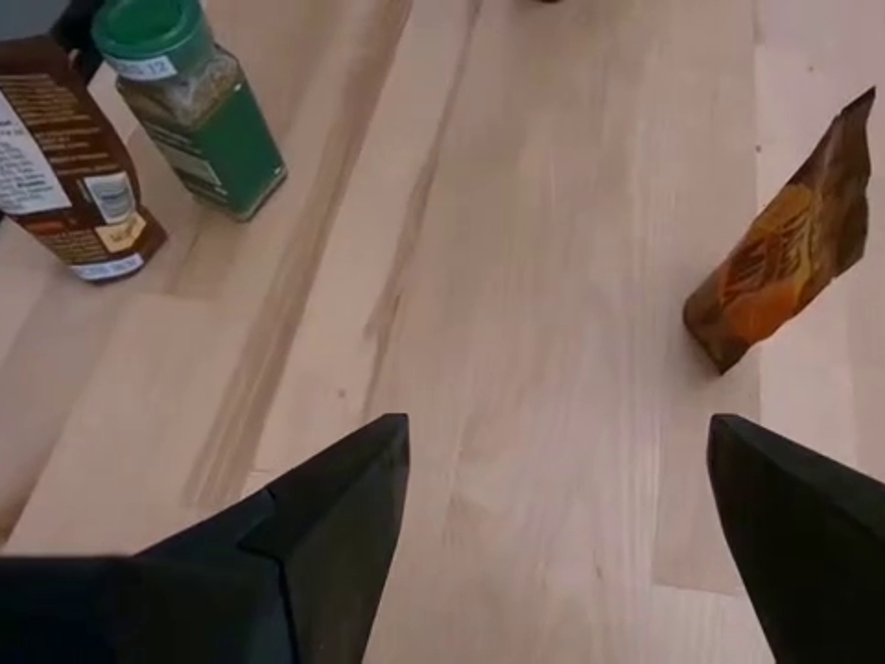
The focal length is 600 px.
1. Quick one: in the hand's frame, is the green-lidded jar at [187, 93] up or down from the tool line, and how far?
0.064 meters up
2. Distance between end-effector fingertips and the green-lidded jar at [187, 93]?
around 0.243 meters
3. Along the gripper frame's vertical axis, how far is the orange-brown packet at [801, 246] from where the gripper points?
0.007 meters up
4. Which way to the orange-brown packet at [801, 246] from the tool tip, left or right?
right
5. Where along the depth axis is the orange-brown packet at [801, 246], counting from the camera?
around 0.231 meters
